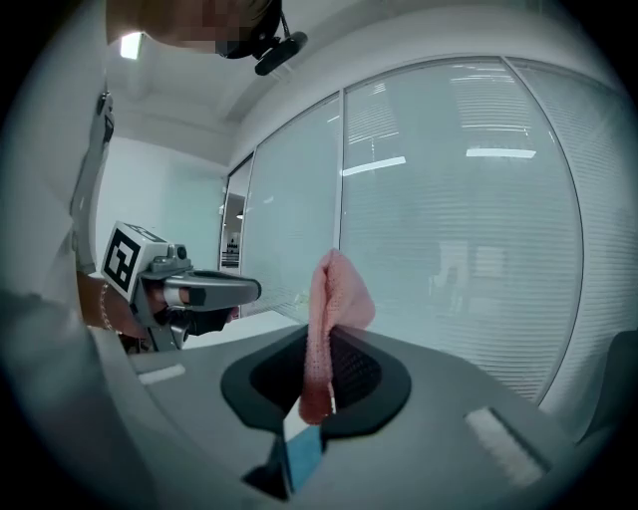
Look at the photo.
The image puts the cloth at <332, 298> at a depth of 10.9 centimetres.
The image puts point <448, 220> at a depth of 44.7 centimetres.
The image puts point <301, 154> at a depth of 96.6 centimetres.
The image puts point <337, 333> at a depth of 9.0 centimetres.
